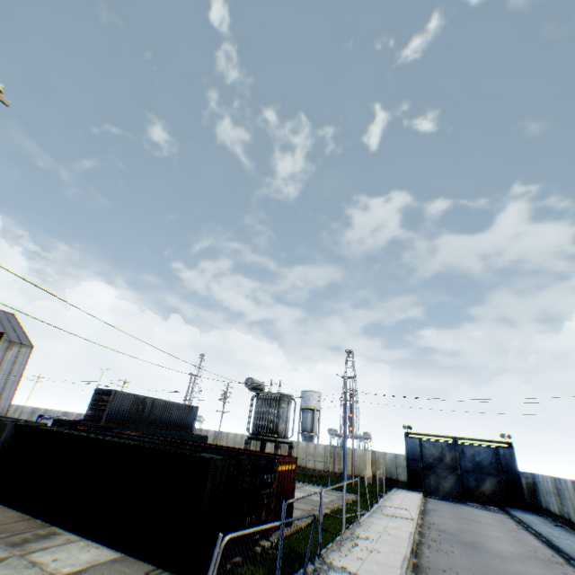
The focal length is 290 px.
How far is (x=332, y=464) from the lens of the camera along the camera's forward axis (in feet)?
114

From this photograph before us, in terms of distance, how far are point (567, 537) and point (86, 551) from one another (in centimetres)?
2825

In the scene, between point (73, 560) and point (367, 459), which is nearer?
point (73, 560)

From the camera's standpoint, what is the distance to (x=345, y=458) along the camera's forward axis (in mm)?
26469

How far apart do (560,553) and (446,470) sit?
18.3 meters

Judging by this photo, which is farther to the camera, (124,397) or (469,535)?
(124,397)

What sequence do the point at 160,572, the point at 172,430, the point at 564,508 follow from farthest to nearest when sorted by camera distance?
the point at 172,430, the point at 564,508, the point at 160,572

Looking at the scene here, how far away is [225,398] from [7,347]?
30.3m

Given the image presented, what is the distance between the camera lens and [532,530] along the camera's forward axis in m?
21.0

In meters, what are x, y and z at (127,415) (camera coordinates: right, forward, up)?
(-15.25, 27.34, -12.18)

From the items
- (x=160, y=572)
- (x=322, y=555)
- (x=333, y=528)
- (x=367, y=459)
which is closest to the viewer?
(x=160, y=572)

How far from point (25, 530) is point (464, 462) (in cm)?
3879

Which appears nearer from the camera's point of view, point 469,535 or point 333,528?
point 333,528

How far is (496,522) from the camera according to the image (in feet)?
73.3

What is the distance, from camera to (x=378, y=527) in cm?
1595

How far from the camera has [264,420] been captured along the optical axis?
19344 mm

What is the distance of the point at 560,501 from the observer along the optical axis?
23594 millimetres

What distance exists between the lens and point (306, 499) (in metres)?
20.9

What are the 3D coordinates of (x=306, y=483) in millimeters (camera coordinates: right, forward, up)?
(1996, 29703, -20282)

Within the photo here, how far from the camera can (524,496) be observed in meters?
29.6

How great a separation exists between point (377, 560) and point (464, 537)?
964 centimetres

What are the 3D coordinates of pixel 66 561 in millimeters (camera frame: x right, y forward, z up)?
(-6413, 8359, -7981)

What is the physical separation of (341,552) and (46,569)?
32.9 ft
